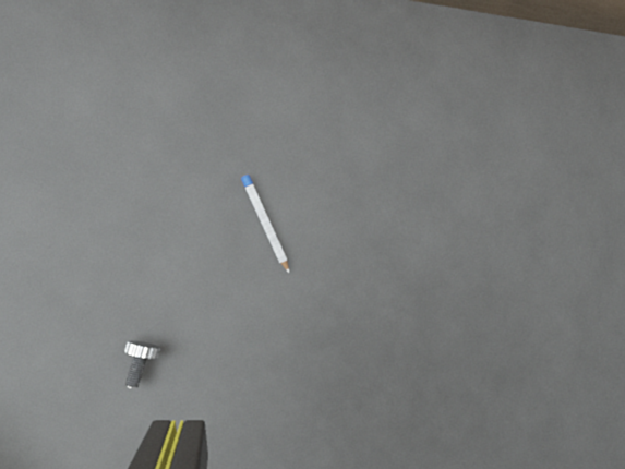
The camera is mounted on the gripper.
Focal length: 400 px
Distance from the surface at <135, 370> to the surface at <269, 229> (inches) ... 5.8 inches
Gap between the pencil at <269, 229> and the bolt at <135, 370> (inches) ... 4.5 inches
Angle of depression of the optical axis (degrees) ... 66 degrees
